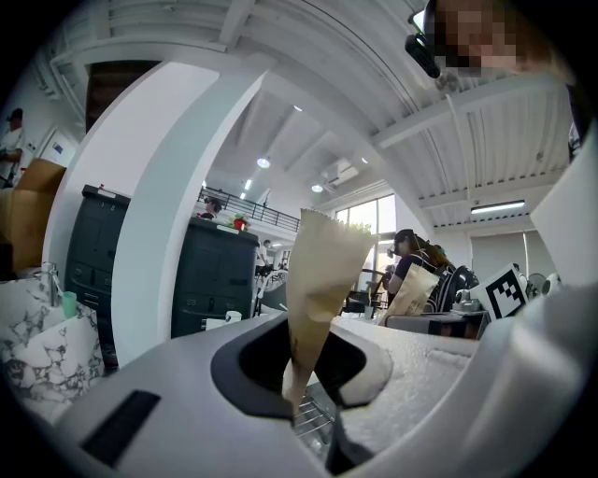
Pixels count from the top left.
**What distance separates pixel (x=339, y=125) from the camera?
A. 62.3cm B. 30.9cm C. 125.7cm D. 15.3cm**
C. 125.7cm

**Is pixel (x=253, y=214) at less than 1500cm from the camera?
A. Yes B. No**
A. Yes

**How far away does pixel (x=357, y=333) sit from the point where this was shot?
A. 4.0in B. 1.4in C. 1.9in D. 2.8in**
D. 2.8in

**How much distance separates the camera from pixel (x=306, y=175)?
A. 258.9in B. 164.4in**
A. 258.9in

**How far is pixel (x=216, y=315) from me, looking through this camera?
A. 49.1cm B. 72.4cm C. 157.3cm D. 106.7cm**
B. 72.4cm

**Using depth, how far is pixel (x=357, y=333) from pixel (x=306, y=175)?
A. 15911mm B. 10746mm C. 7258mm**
C. 7258mm

